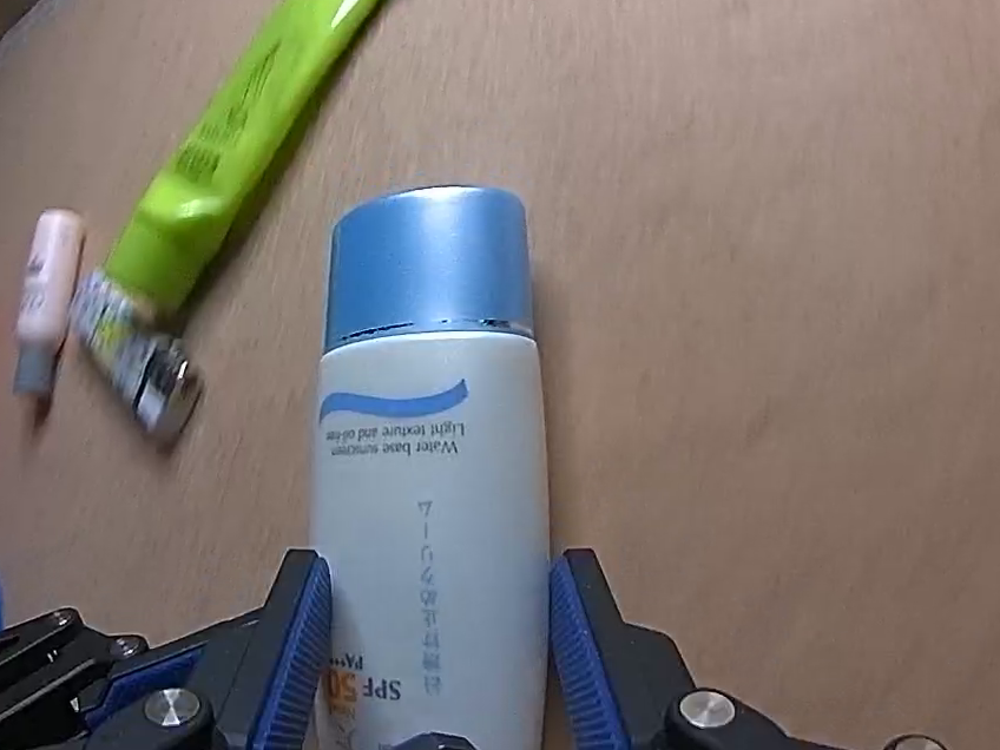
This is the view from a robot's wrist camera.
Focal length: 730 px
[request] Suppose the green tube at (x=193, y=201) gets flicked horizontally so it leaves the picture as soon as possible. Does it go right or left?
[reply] Left
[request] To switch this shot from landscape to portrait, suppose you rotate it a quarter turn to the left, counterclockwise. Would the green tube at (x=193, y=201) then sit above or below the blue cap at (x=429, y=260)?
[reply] Below
